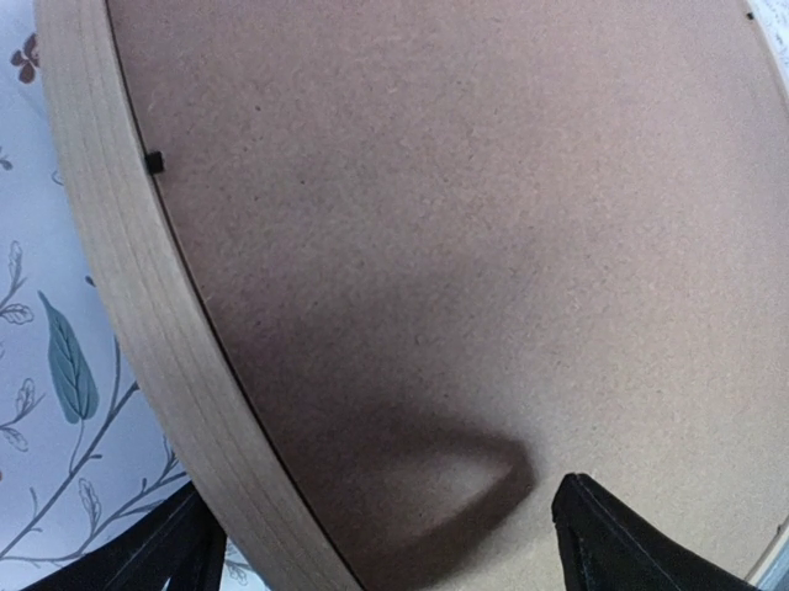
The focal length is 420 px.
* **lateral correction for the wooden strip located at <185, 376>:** Left.
